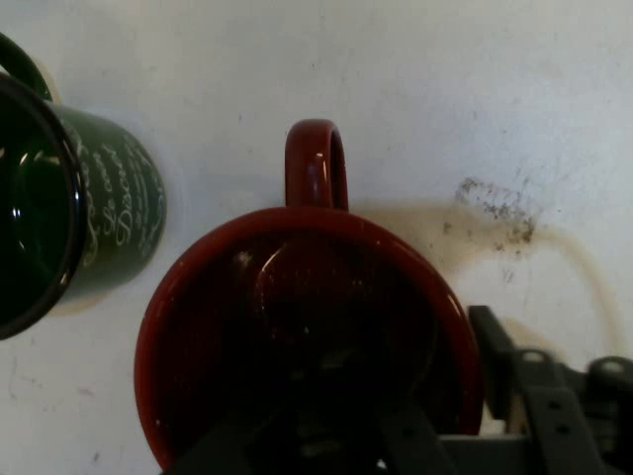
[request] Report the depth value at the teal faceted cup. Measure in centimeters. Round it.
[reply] I can't tell, because I don't see any teal faceted cup.
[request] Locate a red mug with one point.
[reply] (298,328)
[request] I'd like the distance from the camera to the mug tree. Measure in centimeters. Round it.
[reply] I can't see the mug tree here.
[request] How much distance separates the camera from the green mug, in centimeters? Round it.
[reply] 19 centimeters
